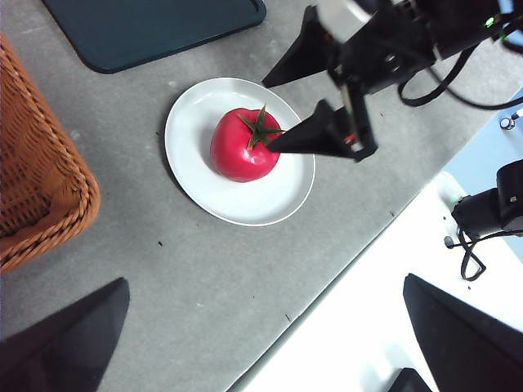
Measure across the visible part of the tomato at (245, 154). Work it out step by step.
Real span ≈ 7.7 cm
Edges: (245, 109), (245, 181)
Span in the image = 181 − 109 = 72 px
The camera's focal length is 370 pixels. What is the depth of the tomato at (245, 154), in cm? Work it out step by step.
Distance from the camera = focal length × real span ÷ span in the image = 370 × 7.7 ÷ 72 = 39.6 cm
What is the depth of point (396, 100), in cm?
60.8
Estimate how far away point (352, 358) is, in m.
0.426
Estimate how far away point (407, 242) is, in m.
0.519
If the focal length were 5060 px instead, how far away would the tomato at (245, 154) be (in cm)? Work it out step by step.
Distance from the camera = focal length × real span ÷ span in the image = 5060 × 7.7 ÷ 72 = 541.1 cm
